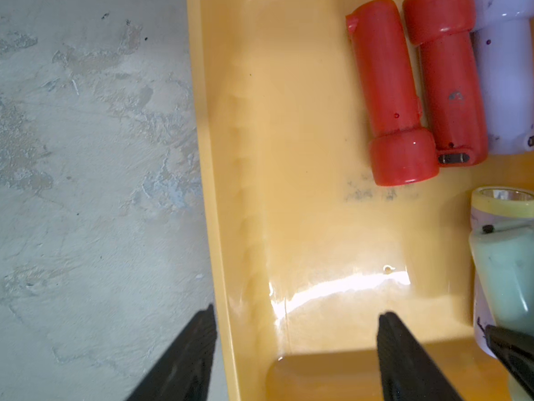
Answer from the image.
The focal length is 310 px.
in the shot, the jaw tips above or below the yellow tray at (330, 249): below
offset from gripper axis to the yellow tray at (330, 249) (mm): 24 right / 88 down
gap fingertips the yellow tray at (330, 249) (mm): 160
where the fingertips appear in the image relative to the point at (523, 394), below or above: above
